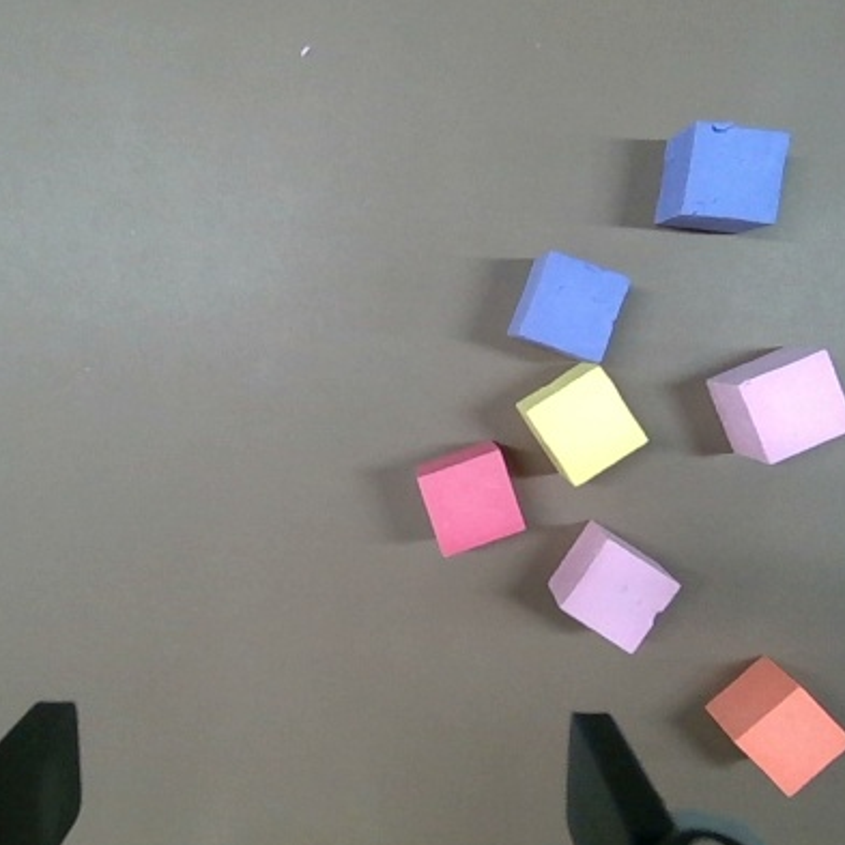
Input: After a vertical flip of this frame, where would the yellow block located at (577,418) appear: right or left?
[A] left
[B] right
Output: B
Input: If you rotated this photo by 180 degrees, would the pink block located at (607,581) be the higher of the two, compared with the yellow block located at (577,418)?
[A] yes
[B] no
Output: A
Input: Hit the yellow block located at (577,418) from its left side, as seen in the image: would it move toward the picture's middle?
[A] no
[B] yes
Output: A
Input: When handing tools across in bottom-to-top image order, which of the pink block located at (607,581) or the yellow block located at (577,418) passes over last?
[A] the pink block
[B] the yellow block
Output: B
